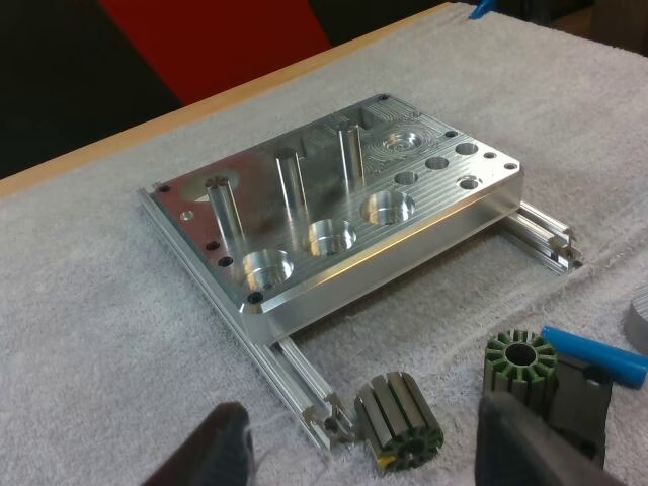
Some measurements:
How far away from the viewer does the surface at (116, 267) sit (m)? Leave out the unit.
0.525
Guess how far the surface at (259, 315) is from the lens. I need it in m. Leave out the unit.
0.391
Compare the surface at (429, 179) with the surface at (571, 25): which one is closer to the camera?
surface at (429, 179)
Depth reading at the surface at (623, 226) (m)? Leave out the unit.
0.491
Checking: how far is the surface at (116, 267) from the surface at (436, 275) (m)? Leave out the unit.
0.268
From the camera's viewpoint, is the surface at (436, 275) closer in than the surface at (148, 457)?
nope
